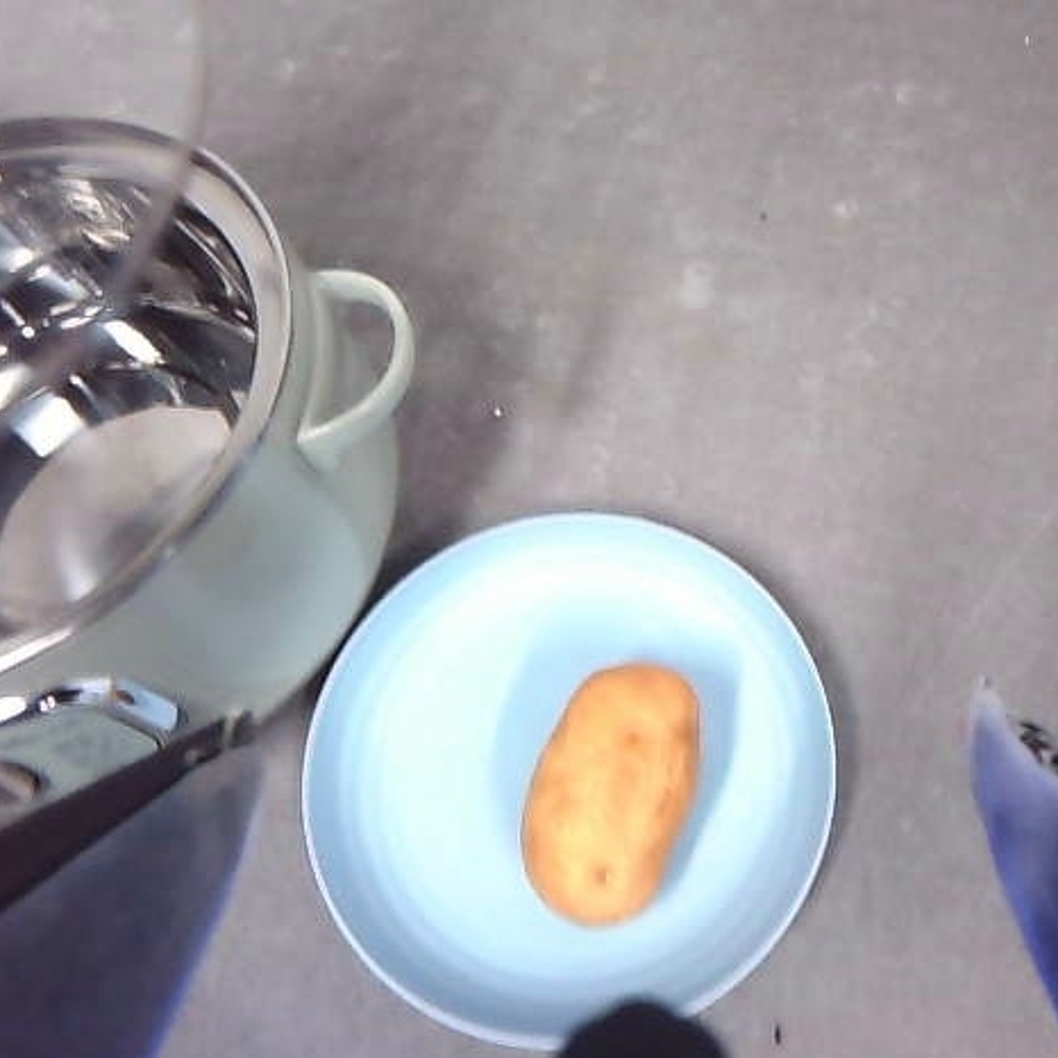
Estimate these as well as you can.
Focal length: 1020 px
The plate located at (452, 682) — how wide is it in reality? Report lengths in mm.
Just about 200 mm.
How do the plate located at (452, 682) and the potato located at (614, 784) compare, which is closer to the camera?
Pretty sure it's the potato.
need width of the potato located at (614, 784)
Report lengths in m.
0.055 m wide.
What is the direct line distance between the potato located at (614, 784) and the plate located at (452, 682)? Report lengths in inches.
My estimate is 4.1 in.
